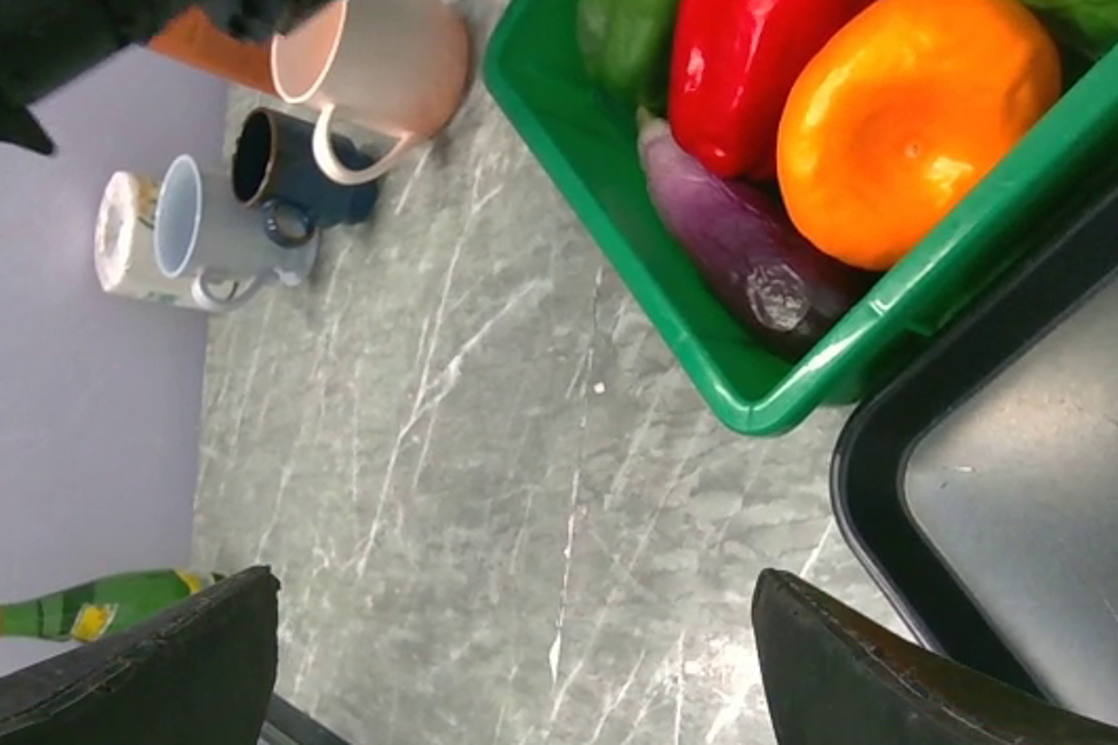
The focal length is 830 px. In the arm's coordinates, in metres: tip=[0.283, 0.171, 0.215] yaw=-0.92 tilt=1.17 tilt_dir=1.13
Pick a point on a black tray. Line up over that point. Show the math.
Black tray: at (1017, 485)
Going straight down, the gripper lands at: (966, 573)
Offset right in the image: about 0.017 m
Offset up in the image: about 0.029 m
Image right, in the arm's axes = (cos(yaw), sin(yaw)) = (cos(-0.92), sin(-0.92)) = (0.606, -0.796)
Image up, in the arm's axes = (-sin(yaw), cos(yaw)) = (0.796, 0.606)
Move = offset right * image right + offset up * image up = 0.017 * (0.606, -0.796) + 0.029 * (0.796, 0.606) = (0.033, 0.004) m
Goal = tip + move = (0.283, 0.171) + (0.033, 0.004) = (0.316, 0.175) m
Distance to move = sqrt(0.033^2 + 0.004^2) = 0.033 m
Lined up already (within 0.02 m)? 0.033 >= 0.02, so no
